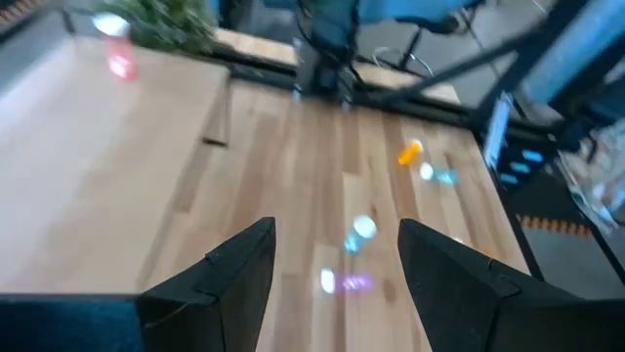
**Question:** If the image is cropped to the columns between its left edge and the pink bottle located at x=111, y=24's center, is the white cap located at x=365, y=229's center inside the crop?
1: no
2: yes
**Answer:** 1

**Question:** After releasing the pink bottle located at x=111, y=24, which way in the camera image should the wrist move to get to the white cap located at x=365, y=229, right or left?
1: right
2: left
**Answer:** 1

